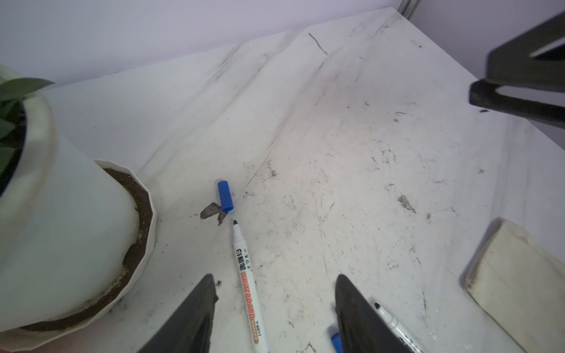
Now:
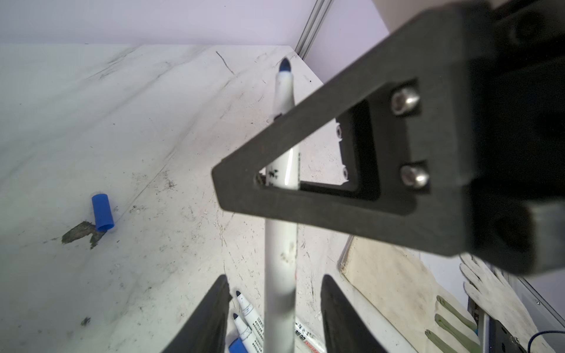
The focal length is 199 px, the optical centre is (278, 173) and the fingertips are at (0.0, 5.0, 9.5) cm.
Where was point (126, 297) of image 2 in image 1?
[244, 270]
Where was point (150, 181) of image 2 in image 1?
[257, 170]
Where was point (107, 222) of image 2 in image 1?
[229, 205]
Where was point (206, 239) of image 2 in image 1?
[306, 229]
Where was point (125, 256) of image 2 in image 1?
[241, 235]
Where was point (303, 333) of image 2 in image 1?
[415, 350]
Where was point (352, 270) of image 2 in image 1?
[484, 291]
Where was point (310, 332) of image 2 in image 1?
[423, 350]
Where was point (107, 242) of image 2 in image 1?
[229, 222]
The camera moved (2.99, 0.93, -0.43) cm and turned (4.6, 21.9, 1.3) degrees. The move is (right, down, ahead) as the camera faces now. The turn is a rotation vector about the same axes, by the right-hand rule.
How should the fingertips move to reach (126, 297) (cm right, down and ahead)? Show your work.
Same point in image 1: (244, 270)
Lens distortion: small
Corrected for the turn = (244, 270) rotated by (-4.6, -21.9, -1.3) degrees = (154, 310)
Parallax in x = 154 - 126 = 28 px
Pixels from centre = 154 - 278 = -124 px
Depth = (focal length * move right - pixels from centre * move ahead) / parallax = (199 * 2.99 - (-124) * (-0.43)) / 28 = (595.01 - 53.32) / 28 = 541.69 / 28 = 19.3 cm
Right of the camera ~ -14.7 cm
Down from the camera ~ 11.3 cm
Offset = (right, down, depth) - fingertips = (-14.7, 11.3, 19.3) - (0.0, 5.0, 9.5) = (-14.7, 6.3, 9.8) cm
Would closing now pinch that exact spot? no
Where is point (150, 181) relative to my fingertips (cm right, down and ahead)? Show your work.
Same point in image 1: (257, 170)
Lens distortion: small
Corrected for the turn = (257, 170) rotated by (-4.6, -21.9, -1.3) degrees = (172, 188)
Parallax in x = 172 - 150 = 22 px
Pixels from centre = 172 - 278 = -106 px
Depth = (focal length * move right - pixels from centre * move ahead) / parallax = (199 * 2.99 - (-106) * (-0.43)) / 22 = (595.01 - 45.58) / 22 = 549.43 / 22 = 25.0 cm
Right of the camera = (x - centre x) * depth / focal length = (150 - 278) * 25.0 / 199 = -16.1 cm
Down from the camera = (y - centre y) * depth / focal length = (181 - 173) * 25.0 / 199 = 1.0 cm
Offset = (right, down, depth) - fingertips = (-16.1, 1.0, 25.0) - (0.0, 5.0, 9.5) = (-16.1, -4.0, 15.5) cm
Would closing now pinch that exact spot? no
